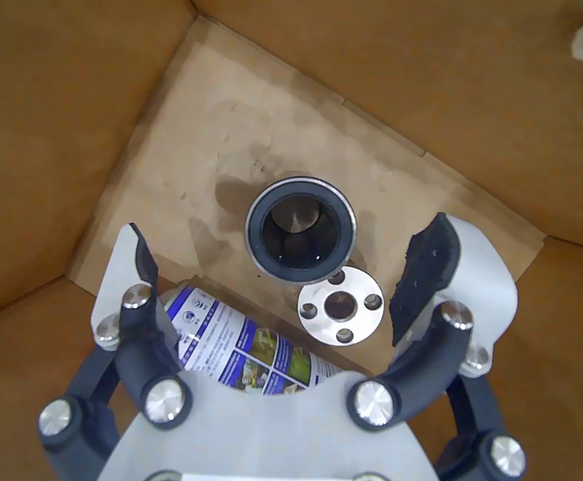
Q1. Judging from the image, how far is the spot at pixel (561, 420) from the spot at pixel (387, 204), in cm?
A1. 14.7

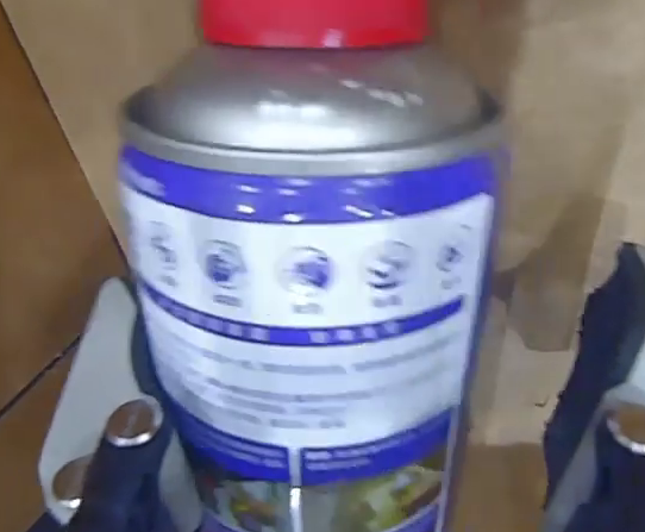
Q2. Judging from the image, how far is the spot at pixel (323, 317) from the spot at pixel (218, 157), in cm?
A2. 2.3

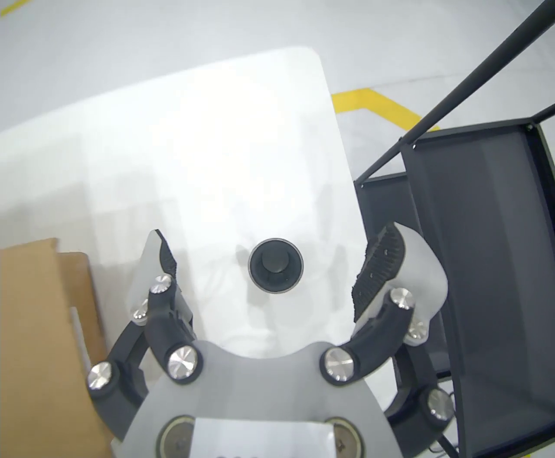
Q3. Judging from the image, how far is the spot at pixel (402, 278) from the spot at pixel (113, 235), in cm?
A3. 32.6

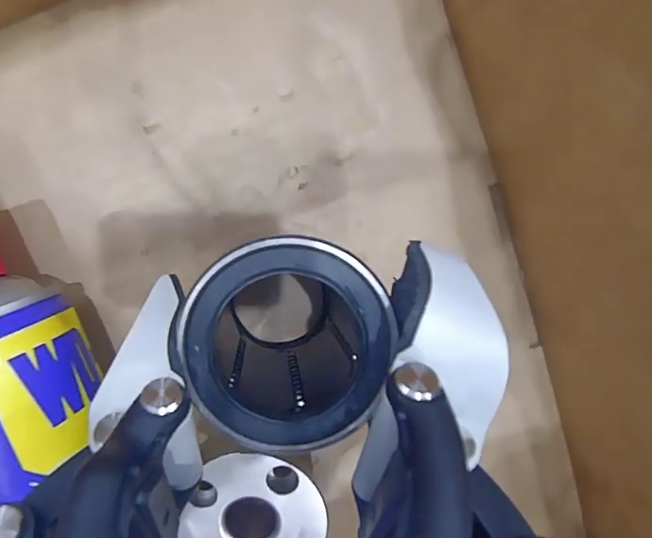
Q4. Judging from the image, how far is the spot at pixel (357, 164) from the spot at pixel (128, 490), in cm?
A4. 13.0

